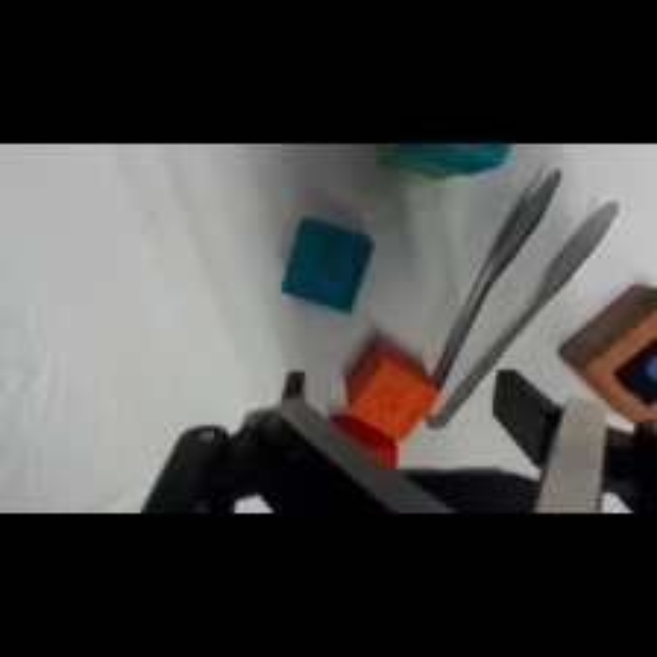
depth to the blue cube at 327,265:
0.258 metres
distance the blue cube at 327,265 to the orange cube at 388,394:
0.115 metres
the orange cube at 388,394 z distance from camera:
0.288 metres
